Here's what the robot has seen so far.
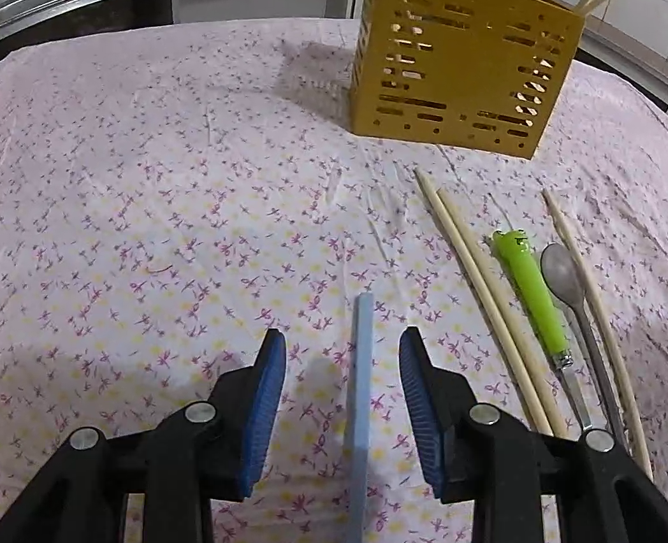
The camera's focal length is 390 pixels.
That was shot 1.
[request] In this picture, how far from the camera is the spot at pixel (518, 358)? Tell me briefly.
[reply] It's about 17.4 cm away.
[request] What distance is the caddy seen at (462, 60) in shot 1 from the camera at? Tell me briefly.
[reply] Estimated at 23.0 cm.
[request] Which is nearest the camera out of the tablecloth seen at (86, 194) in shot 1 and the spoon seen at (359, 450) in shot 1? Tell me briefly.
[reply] the spoon
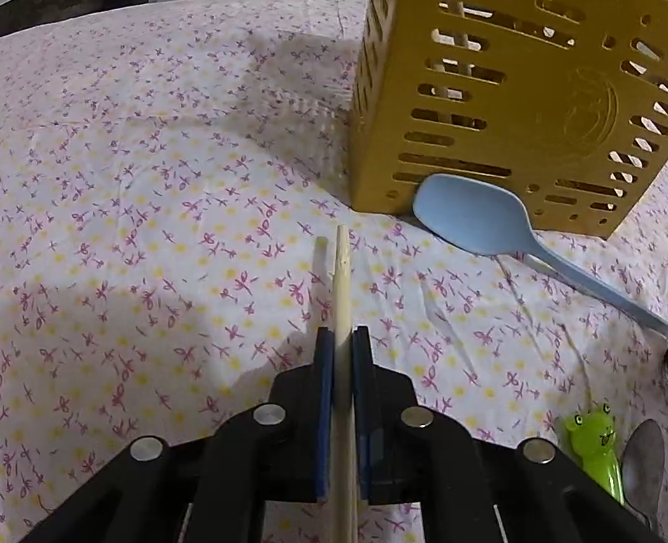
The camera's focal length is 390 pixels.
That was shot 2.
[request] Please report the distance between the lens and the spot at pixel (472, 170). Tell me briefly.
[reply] It's 15.3 cm away.
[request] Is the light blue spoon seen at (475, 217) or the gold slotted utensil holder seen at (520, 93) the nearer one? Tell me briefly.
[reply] The gold slotted utensil holder is nearer the lens.
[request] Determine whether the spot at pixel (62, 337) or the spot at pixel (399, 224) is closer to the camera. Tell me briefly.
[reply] The spot at pixel (62, 337) is in front.
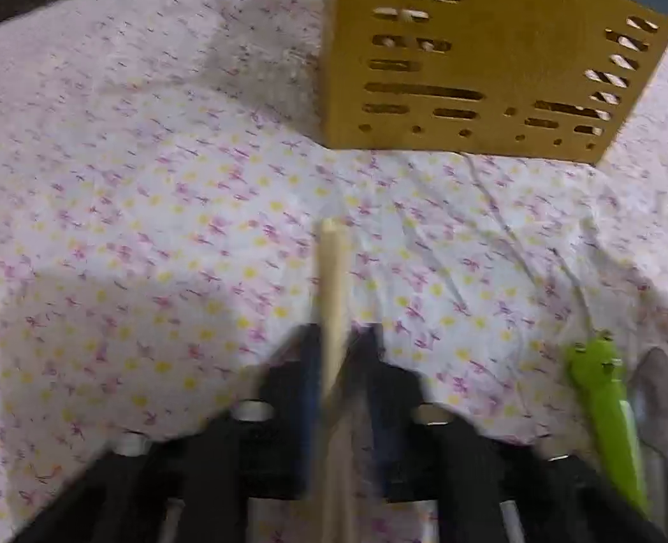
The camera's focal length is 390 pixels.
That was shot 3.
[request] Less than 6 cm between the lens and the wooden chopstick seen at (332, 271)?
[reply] no
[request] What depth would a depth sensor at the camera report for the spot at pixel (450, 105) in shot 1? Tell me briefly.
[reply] Maybe 25.8 cm.
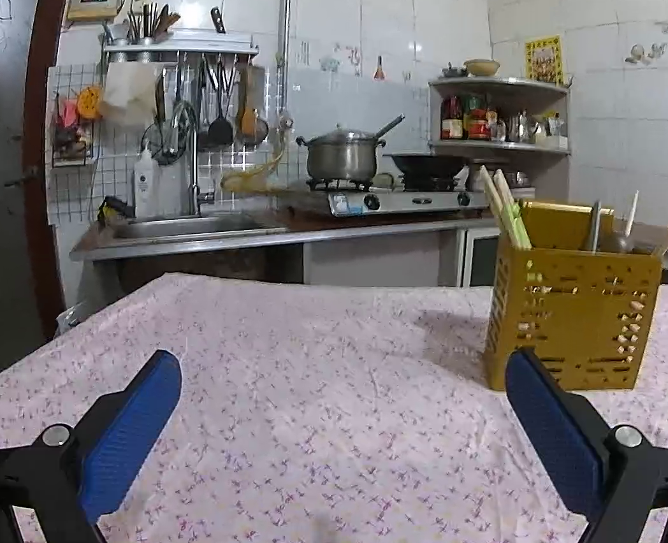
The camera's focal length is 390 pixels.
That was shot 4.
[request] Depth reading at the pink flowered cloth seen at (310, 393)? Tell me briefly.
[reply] I'd say 31.8 cm.
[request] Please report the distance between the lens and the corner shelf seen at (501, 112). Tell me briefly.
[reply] That's 188.4 cm.
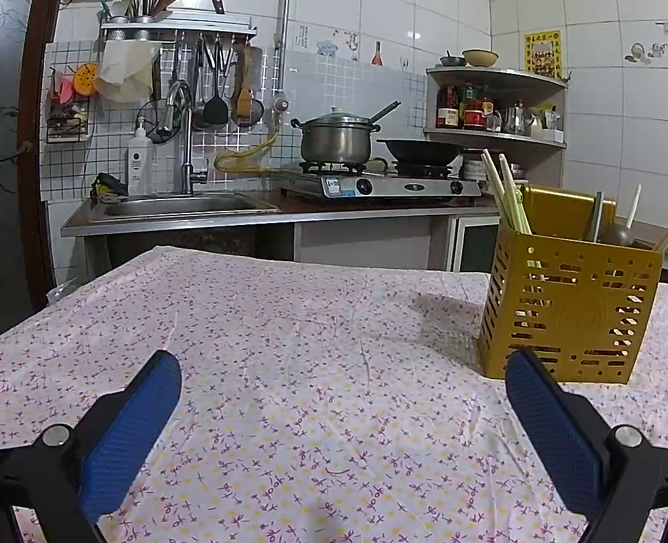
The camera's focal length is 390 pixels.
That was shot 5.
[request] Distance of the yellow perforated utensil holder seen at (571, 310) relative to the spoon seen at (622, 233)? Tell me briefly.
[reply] Roughly 11.2 cm in a straight line.
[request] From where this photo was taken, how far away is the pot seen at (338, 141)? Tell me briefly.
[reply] 124.9 cm.
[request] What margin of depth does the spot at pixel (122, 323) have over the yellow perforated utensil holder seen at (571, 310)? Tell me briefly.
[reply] Estimated 7.0 cm.
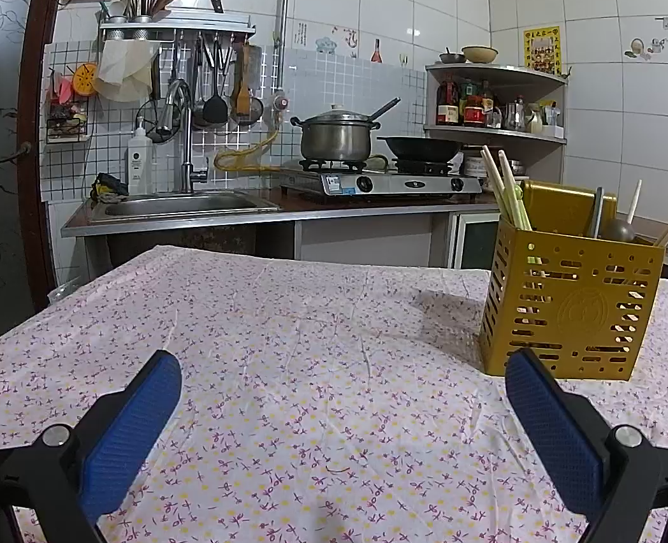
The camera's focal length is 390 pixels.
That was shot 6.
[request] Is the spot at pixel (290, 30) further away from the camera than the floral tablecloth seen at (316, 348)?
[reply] yes
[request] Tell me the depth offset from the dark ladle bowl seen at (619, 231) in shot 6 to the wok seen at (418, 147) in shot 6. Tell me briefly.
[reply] 112.4 cm.
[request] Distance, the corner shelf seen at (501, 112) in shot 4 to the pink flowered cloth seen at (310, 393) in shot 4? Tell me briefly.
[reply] Best guess: 206.0 cm.
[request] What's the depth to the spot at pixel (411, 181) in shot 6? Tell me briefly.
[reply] It's roughly 129.9 cm from the lens.
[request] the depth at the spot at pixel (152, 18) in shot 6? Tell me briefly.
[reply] It's 108.6 cm away.
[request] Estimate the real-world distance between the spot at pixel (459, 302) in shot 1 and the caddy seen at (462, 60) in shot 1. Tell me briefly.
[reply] Looks like 16.3 cm.
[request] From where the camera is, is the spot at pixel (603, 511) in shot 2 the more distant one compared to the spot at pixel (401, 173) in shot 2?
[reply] no
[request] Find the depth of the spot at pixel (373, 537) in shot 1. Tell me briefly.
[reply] It's roughly 12.4 cm from the lens.
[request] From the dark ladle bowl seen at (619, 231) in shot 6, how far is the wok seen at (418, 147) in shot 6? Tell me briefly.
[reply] Approximately 120.8 cm.
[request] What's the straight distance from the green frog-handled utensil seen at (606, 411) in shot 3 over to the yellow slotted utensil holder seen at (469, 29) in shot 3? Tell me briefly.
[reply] They're about 14.5 cm apart.
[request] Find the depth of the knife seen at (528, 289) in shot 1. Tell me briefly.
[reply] Around 19.8 cm.
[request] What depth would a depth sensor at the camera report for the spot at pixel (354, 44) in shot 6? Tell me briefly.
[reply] Its depth is about 158.4 cm.
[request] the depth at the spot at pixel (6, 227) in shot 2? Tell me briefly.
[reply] I'd say 14.1 cm.
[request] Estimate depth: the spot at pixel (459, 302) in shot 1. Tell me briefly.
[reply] The camera is 19.7 cm from the spot at pixel (459, 302) in shot 1.
